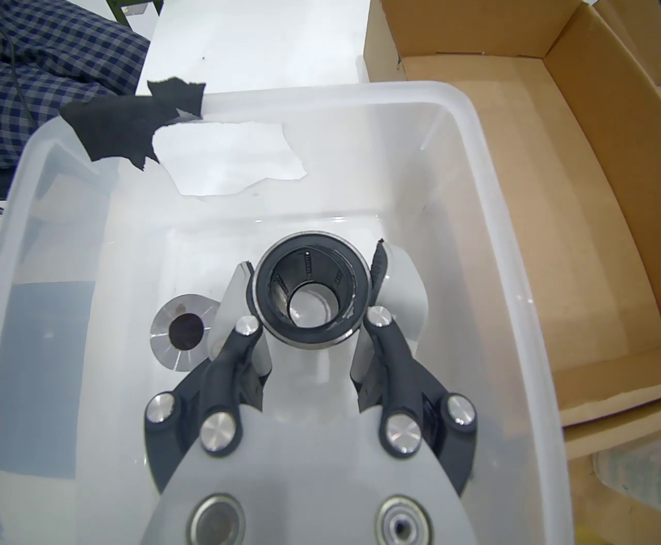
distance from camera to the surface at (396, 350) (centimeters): 7.8
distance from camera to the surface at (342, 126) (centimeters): 11.5
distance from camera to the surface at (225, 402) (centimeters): 6.4
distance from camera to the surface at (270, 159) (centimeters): 13.3
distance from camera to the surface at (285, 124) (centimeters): 11.2
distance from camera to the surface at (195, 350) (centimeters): 12.1
